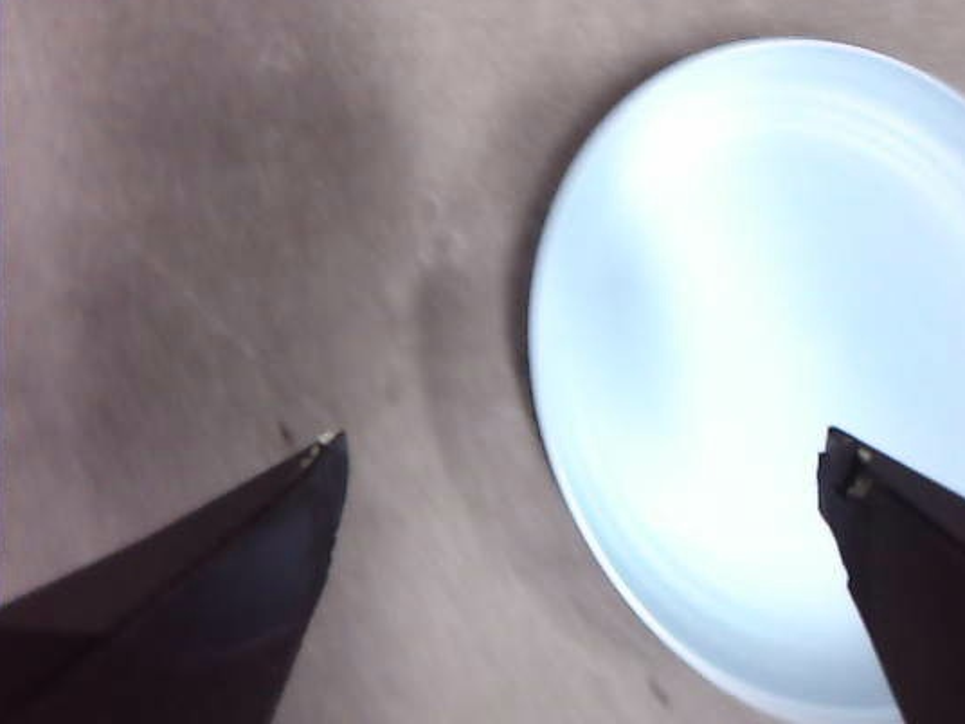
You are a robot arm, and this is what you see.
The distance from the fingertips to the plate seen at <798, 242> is 16.2 cm.
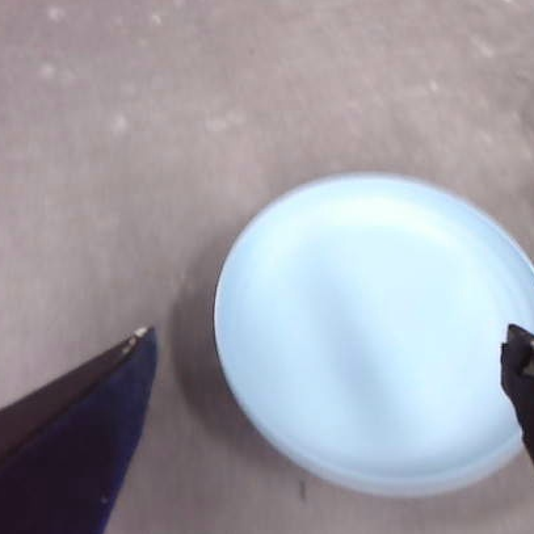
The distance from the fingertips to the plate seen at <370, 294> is 24.8 cm.
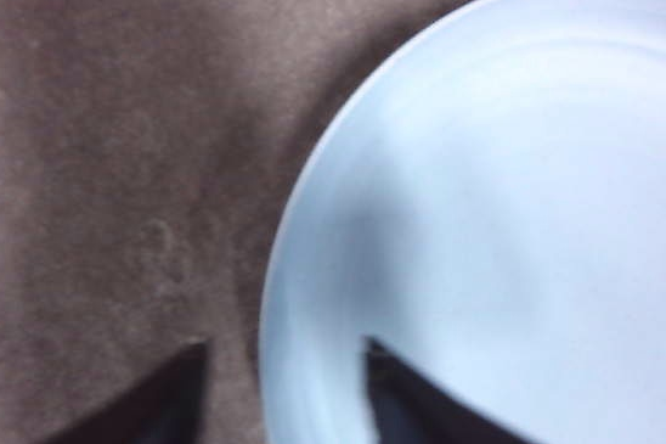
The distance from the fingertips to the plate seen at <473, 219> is 7.4 cm.
